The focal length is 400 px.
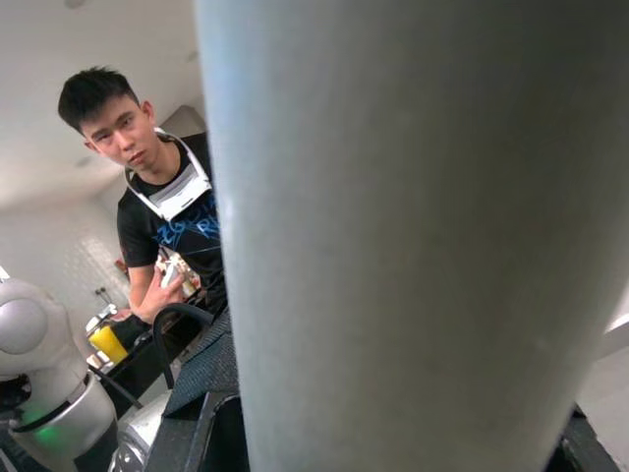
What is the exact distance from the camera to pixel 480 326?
0.145 ft

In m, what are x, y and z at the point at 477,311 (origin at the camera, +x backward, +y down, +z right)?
(-0.043, 0.009, 0.018)

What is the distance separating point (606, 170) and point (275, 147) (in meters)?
0.033

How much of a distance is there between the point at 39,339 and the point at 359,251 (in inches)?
12.56

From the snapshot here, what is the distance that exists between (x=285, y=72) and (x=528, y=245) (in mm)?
30

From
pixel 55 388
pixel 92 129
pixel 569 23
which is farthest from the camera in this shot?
pixel 92 129

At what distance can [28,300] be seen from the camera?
0.915 ft

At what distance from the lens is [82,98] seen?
868mm

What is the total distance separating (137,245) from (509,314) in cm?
107.3

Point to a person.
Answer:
(161, 226)

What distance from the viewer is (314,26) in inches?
1.42

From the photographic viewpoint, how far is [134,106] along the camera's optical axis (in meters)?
0.916

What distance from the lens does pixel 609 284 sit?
4.6 cm

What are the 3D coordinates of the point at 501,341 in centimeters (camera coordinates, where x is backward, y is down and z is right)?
(-4.5, 1.3, 2.2)

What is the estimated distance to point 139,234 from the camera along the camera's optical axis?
1.002m

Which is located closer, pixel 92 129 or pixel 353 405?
pixel 353 405

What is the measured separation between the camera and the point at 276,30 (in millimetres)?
37
